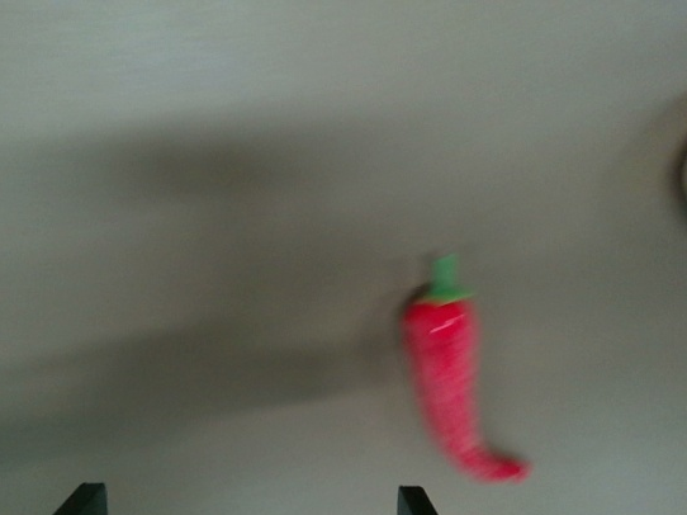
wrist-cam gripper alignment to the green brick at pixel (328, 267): green brick not visible
